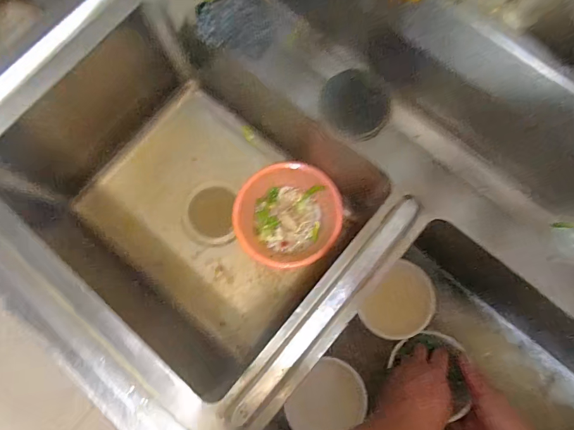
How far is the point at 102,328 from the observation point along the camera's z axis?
379mm

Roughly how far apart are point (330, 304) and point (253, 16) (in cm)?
34.9

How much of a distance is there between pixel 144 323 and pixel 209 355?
0.11m

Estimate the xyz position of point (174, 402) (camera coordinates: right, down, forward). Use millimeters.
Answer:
(-114, 190, 364)

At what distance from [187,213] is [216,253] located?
82 mm

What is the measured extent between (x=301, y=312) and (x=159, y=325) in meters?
0.27

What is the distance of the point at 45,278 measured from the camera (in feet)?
1.29

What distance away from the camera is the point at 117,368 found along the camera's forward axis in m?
0.37

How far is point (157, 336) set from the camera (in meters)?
0.54

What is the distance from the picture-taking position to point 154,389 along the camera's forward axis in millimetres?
365

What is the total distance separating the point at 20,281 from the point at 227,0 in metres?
0.39

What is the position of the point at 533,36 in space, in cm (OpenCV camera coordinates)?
(20.3, -14.7, 29.6)

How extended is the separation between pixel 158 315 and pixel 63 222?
20.8cm

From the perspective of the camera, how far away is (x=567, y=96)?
306mm

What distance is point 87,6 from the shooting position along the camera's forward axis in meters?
0.46

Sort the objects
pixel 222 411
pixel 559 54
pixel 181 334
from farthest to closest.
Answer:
pixel 181 334
pixel 222 411
pixel 559 54

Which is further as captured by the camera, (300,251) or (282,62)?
(300,251)

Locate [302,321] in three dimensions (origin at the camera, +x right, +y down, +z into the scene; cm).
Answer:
(1.7, 11.1, 37.5)

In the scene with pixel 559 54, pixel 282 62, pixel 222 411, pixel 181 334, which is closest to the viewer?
pixel 559 54

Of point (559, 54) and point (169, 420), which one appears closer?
point (559, 54)

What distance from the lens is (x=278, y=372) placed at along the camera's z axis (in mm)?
364

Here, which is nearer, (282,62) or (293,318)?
(293,318)

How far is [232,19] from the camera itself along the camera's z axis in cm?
43.4
